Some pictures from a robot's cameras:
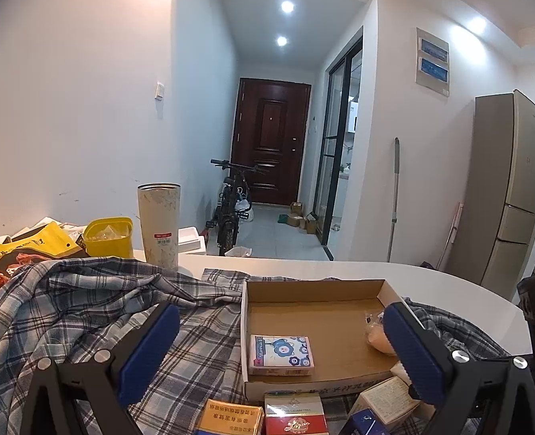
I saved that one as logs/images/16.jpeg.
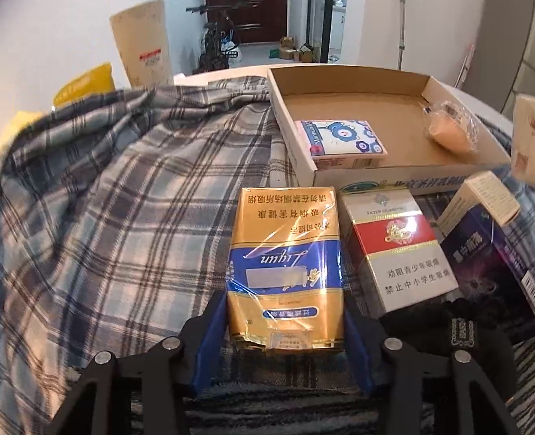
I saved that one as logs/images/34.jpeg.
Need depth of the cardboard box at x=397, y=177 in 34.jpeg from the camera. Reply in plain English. It's roughly 155 millimeters from the lens.
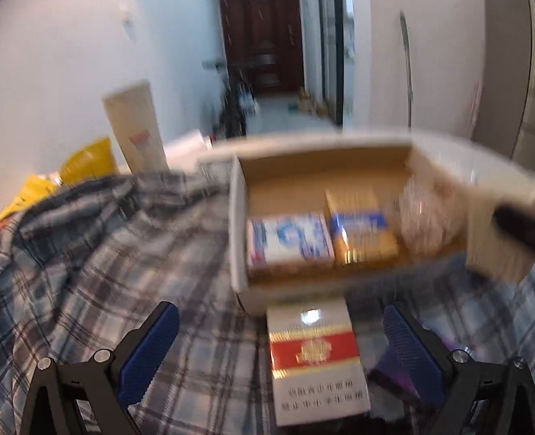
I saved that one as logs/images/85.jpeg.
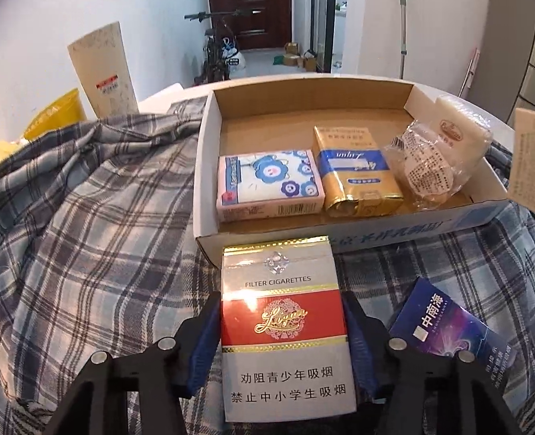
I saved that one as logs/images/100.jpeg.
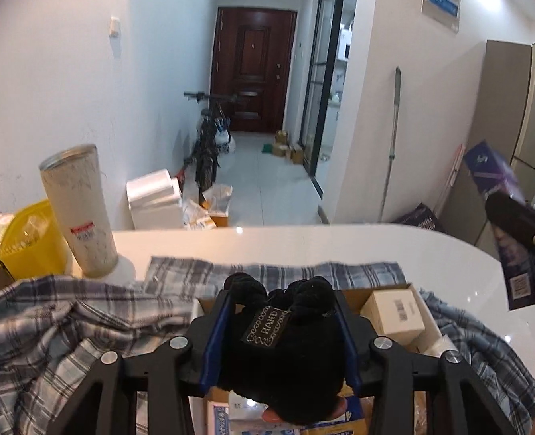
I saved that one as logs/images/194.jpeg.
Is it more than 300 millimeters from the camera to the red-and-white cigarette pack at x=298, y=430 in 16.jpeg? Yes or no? No
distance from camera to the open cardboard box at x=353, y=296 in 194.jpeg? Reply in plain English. I'd say 237 millimeters.
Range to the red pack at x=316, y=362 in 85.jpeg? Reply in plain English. Roughly 125 millimeters.
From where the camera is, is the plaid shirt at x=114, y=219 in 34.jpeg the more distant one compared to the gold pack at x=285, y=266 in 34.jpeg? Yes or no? Yes
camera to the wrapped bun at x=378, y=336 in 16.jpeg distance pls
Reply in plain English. The wrapped bun at x=378, y=336 in 16.jpeg sits about 262 millimeters away.
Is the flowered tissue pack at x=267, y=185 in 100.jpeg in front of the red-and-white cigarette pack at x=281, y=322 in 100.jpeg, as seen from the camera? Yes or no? No
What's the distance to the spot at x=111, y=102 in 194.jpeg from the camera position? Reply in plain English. I'd estimate 888 millimeters.
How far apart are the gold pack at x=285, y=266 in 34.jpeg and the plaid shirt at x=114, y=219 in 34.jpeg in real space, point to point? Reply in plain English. I'd say 149 millimeters.
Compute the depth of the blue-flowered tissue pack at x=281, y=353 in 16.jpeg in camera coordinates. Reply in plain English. 245 millimeters.
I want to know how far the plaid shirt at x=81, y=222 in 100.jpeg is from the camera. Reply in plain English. Depth: 175 millimeters.
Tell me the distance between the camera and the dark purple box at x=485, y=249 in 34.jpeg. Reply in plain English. It's roughly 103 millimeters from the lens.
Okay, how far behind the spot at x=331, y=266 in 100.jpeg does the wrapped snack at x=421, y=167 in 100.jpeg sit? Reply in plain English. Just about 32 millimeters.
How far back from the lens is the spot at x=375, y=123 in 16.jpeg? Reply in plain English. About 1381 millimeters from the camera.
